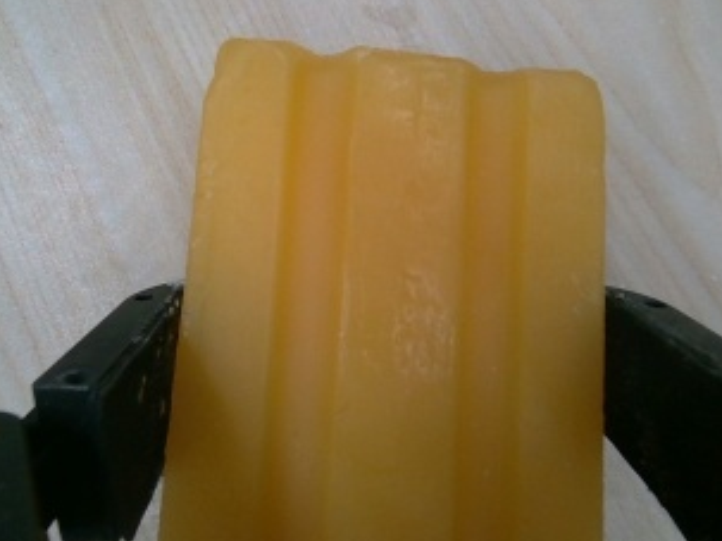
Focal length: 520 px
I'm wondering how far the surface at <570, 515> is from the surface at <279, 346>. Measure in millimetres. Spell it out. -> fifty-five millimetres
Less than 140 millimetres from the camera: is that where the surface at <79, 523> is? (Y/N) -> Y
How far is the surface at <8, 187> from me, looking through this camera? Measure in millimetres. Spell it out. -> one hundred nine millimetres
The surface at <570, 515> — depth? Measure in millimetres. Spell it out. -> eighty-five millimetres
